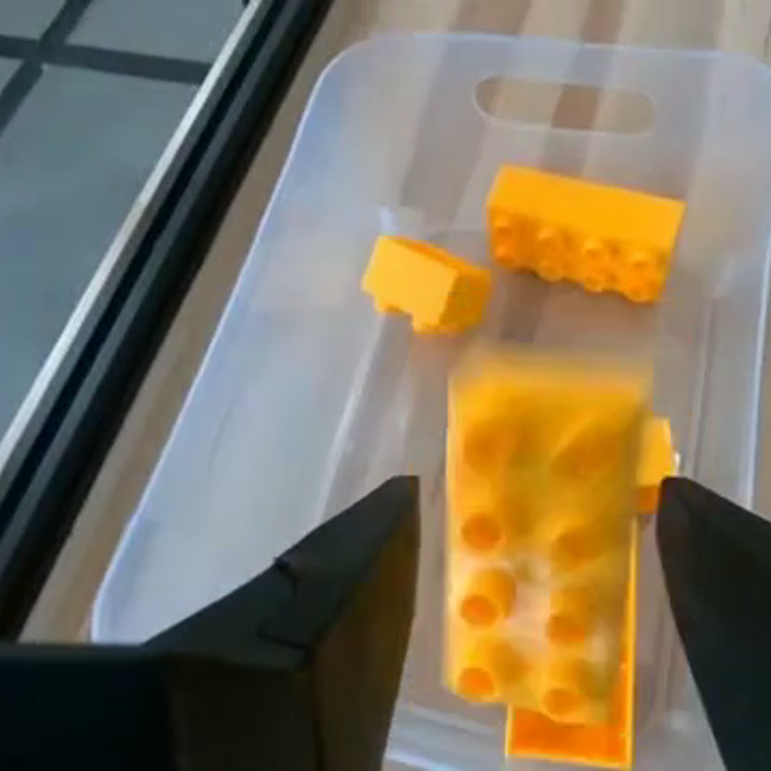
[request] Looking at the image, how far left or right of the fingertips is the tub located at (225, 463)?
A) right by 10 cm
B) left by 10 cm
[reply] B
[request] Ignoring left-right and up-down, how far ahead of the fingers along the tool axis is the tub located at (225, 463)?
A) 12 cm
B) 27 cm
C) 6 cm
[reply] A
[request] How far are the tips of the gripper jaws from the blurred yellow-orange brick located at (538, 545)?
A) 2 cm
B) 4 cm
C) 1 cm
[reply] C
